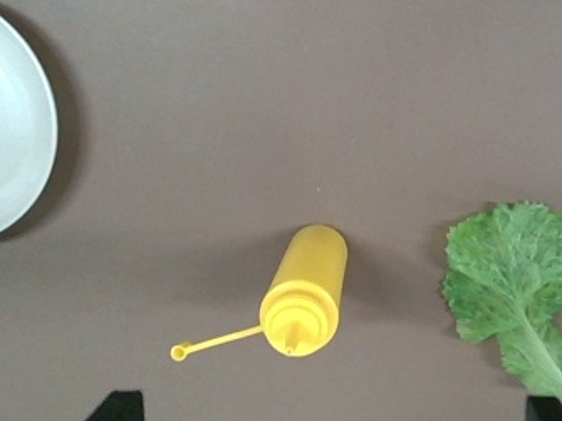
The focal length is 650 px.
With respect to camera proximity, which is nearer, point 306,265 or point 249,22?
point 306,265

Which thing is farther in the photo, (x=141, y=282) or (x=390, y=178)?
(x=141, y=282)

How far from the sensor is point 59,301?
22.74 inches

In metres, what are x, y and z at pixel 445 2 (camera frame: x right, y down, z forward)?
(0.123, -0.156, 0.467)

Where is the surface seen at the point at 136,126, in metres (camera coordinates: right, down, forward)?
(-0.112, -0.067, 0.532)

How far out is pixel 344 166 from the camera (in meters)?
0.51

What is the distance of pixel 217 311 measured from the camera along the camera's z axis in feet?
1.82

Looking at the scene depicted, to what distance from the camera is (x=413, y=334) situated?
0.53 meters

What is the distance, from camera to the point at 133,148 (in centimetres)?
53.7

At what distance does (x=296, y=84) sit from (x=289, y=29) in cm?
4.2

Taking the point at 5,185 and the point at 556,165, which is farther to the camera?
the point at 5,185

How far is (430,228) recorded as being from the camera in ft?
1.67

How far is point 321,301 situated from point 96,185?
0.25m

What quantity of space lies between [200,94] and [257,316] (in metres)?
0.18

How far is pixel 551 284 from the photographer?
19.11 inches

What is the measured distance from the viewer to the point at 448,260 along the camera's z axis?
48.8 centimetres

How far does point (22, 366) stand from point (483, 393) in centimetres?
39.1

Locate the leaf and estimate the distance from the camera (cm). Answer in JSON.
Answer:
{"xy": [514, 282], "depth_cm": 48.4}
